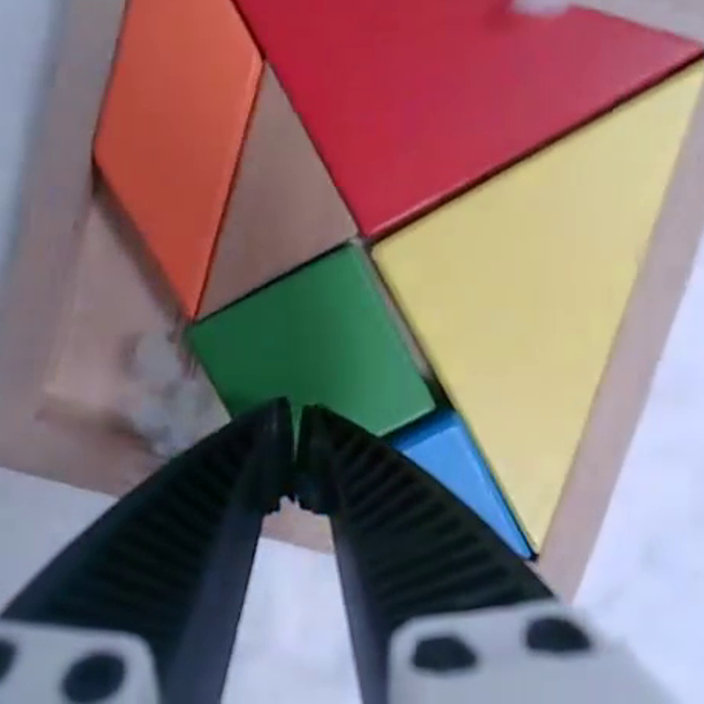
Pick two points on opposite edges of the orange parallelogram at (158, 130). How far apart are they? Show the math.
True size ≈ 2.4 cm
Opposite edges: (101, 117), (242, 151)
Size in the image = sqrt((242 - 101)^2 + (151 - 117)^2) = 145 px
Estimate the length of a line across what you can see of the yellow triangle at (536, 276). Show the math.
True size ≈ 4.3 cm
Opposite edges: (404, 229), (626, 309)
Size in the image = sqrt((626 - 404)^2 + (309 - 229)^2) = 236 px
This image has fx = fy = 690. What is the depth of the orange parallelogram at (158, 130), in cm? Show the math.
Depth = focal length * true size / size in the image = 690 * 2.4 / 145 = 11.4 cm
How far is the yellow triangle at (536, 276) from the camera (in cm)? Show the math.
Depth = focal length * true size / size in the image = 690 * 4.3 / 236 = 12.6 cm
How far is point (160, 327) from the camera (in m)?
0.130
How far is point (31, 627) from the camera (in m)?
0.077
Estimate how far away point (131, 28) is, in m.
0.116
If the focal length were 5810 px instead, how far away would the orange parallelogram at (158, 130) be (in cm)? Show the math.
Depth = focal length * true size / size in the image = 5810 * 2.4 / 145 = 96.2 cm
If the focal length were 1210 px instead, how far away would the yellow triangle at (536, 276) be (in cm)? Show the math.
Depth = focal length * true size / size in the image = 1210 * 4.3 / 236 = 22.0 cm
